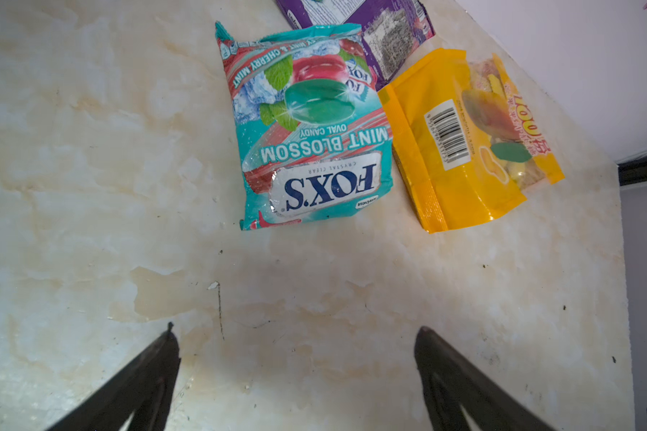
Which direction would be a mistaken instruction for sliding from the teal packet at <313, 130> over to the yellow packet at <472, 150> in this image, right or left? Left.
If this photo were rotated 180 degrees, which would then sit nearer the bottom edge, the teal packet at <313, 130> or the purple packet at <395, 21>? The purple packet.
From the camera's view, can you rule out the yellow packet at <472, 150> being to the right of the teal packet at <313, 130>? No.
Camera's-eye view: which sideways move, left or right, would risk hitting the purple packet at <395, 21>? Right.
